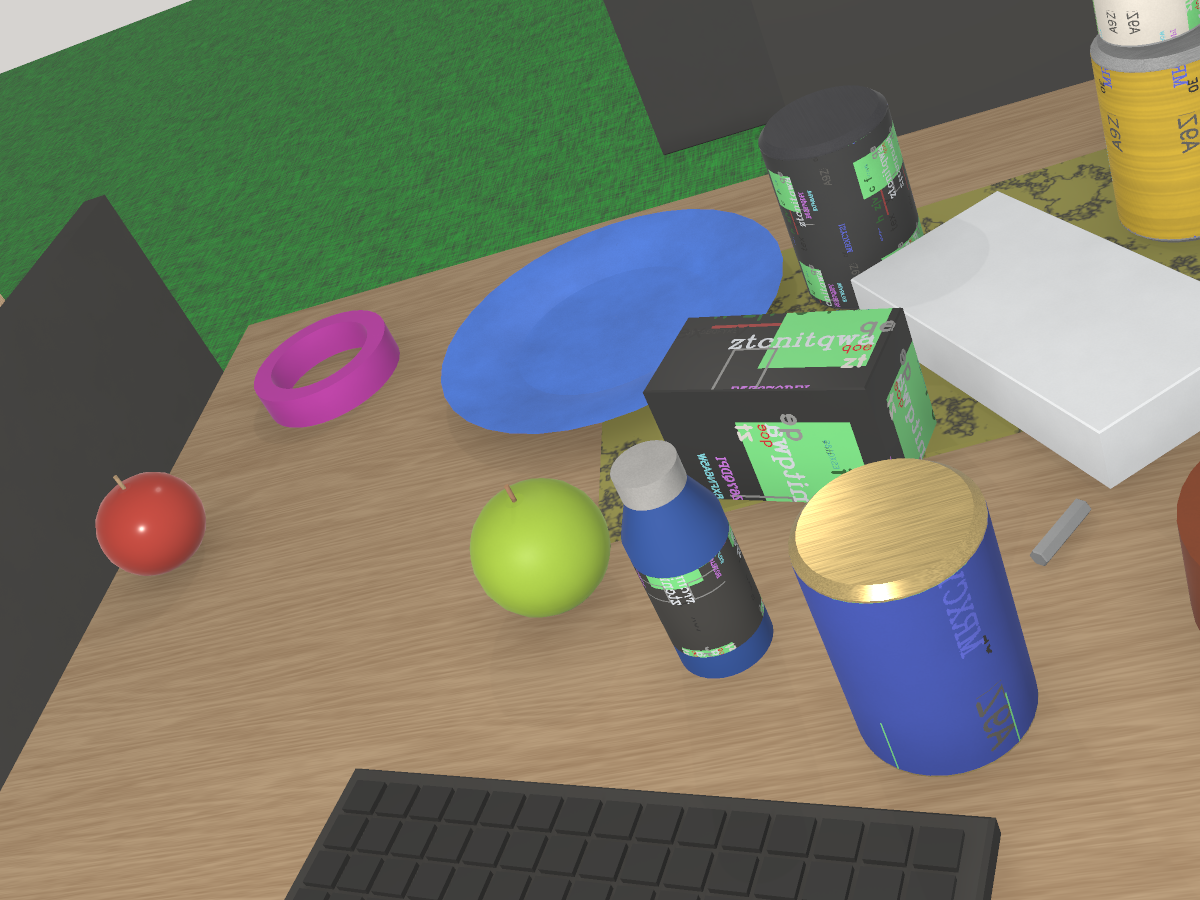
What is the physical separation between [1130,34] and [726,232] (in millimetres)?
293

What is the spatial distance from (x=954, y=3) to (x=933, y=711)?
173.4 cm

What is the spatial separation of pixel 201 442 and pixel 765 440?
48.7 centimetres

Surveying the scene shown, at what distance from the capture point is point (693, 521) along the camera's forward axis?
57.3cm

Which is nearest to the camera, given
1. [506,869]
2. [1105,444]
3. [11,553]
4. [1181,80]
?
[506,869]

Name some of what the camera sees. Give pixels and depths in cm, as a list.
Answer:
- box (790, 399): 63.9 cm
- can (839, 187): 74.3 cm

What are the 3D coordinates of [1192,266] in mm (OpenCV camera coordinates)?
(312, -97, 713)

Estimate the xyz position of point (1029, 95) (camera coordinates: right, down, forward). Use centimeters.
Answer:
(66.2, -54.6, 209.1)

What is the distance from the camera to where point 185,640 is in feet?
2.627

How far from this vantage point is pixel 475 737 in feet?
2.131

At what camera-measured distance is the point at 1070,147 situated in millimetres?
850

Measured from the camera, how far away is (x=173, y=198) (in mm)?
3657

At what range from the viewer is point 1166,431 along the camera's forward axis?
2.008 ft

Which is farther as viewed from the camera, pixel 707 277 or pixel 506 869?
pixel 707 277

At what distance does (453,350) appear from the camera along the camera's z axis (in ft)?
2.980

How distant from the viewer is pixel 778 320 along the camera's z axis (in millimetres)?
682

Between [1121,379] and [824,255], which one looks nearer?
[1121,379]

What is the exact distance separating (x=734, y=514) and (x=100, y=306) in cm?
56.5
